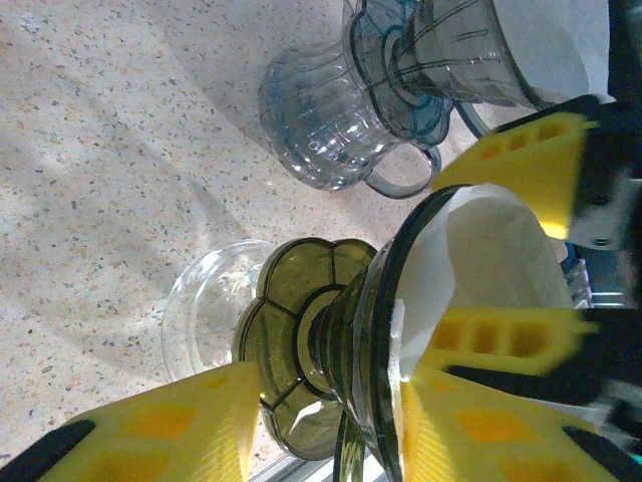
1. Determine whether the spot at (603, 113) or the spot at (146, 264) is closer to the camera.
The spot at (603, 113)
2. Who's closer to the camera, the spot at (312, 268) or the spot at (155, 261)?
The spot at (312, 268)
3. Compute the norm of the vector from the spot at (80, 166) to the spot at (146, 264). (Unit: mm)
63mm
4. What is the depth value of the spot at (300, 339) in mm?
161mm
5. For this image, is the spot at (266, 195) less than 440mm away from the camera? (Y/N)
Y
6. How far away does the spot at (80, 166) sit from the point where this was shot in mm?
206mm
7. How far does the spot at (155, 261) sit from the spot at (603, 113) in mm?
223mm
